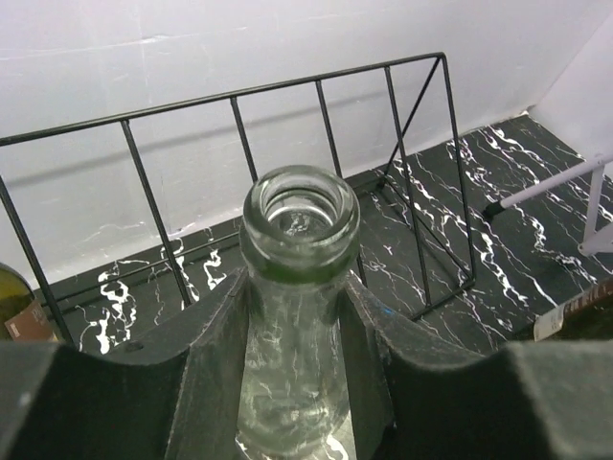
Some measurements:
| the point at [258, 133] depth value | 41.9 centimeters |
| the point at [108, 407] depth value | 4.3 centimeters |
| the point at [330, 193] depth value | 9.6 centimeters |
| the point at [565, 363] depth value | 3.3 centimeters |
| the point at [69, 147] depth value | 31.1 centimeters |
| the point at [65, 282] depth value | 39.9 centimeters |
